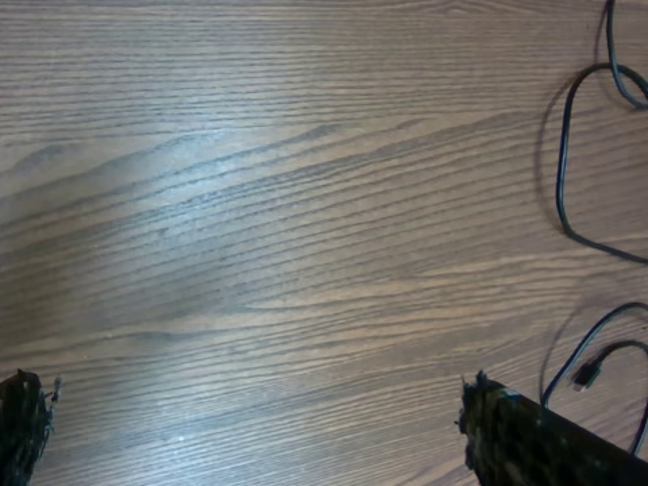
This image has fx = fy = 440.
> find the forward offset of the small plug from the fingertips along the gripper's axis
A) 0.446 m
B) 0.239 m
B
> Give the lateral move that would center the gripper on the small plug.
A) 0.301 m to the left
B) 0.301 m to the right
B
